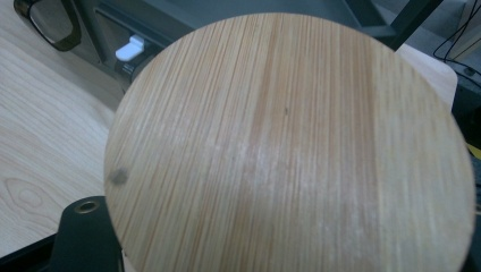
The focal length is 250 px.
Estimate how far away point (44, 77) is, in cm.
27.7
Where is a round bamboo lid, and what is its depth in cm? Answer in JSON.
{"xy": [289, 149], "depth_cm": 5.9}
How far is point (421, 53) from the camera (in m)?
0.36
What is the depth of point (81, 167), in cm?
24.0
